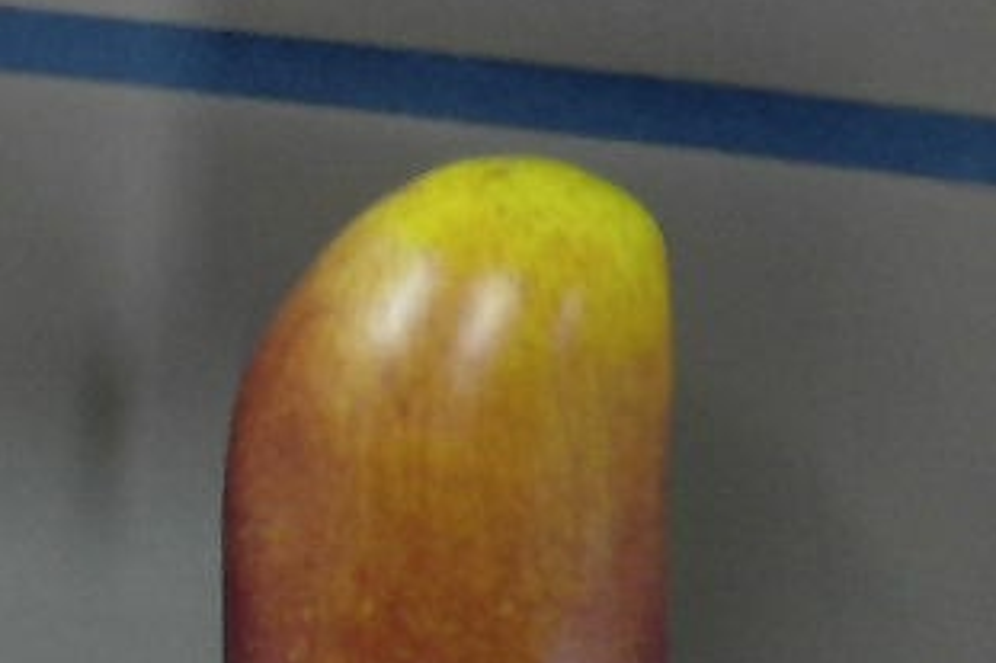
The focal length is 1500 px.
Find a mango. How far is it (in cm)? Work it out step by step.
Location: (453, 603)
Edge pixels: (226, 588), (665, 599)
Apparent size = √((665 − 226)² + (599 − 588)²) = 439 px
Physical size ≈ 5.5 cm
Distance = focal length × physical size ÷ apparent size = 1500 × 5.5 ÷ 439 = 18.8 cm
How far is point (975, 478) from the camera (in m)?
0.23
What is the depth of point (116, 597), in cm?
23.6
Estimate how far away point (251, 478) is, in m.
0.18
